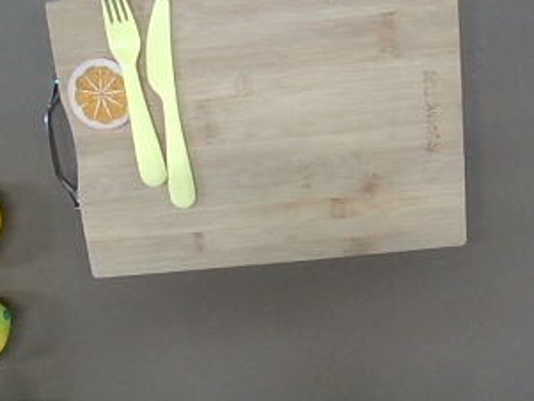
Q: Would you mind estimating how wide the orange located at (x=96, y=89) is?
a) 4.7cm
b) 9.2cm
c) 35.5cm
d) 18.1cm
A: a
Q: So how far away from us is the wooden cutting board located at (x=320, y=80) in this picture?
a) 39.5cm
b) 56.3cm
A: b
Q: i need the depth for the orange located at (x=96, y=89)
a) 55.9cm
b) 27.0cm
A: a
